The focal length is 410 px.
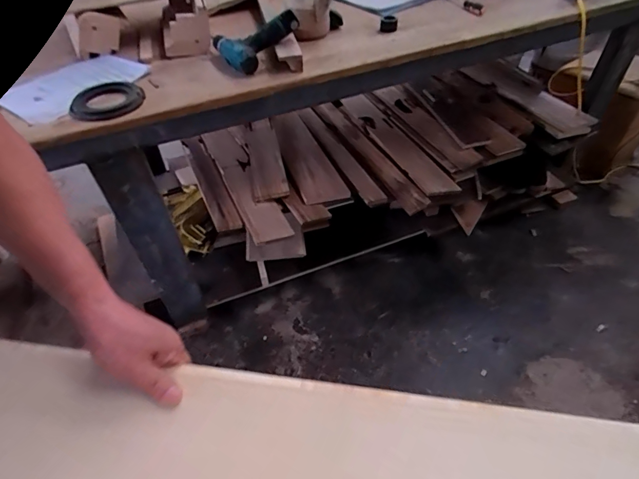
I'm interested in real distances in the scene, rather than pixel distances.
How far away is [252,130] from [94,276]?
1076mm

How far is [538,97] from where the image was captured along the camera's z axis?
4.798 ft

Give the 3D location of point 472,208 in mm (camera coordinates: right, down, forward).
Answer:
(548, -109, 1459)

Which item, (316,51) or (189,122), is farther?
(316,51)

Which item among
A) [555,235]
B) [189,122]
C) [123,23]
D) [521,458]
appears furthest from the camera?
[555,235]

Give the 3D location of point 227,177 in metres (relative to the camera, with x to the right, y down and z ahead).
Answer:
(-0.282, -0.192, 1.257)

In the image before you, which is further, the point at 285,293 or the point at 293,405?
the point at 285,293

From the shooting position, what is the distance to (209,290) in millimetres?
1314

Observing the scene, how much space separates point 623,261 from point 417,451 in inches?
62.60

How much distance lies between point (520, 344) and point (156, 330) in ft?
4.10

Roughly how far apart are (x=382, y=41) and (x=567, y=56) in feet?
4.21

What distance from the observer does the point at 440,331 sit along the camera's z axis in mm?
1384

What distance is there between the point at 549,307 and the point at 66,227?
4.936 ft

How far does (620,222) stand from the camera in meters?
1.68

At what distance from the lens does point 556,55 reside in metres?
1.88

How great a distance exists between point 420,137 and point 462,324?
66.0 cm

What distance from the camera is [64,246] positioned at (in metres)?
0.40

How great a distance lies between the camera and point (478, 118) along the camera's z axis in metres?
1.41

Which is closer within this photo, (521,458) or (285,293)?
(521,458)

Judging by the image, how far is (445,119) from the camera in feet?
4.65

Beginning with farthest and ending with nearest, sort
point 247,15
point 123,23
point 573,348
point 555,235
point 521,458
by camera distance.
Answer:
point 555,235 → point 573,348 → point 247,15 → point 123,23 → point 521,458

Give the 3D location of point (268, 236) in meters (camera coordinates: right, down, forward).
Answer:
(-0.133, -0.009, 1.069)

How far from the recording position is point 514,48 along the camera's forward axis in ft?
3.71
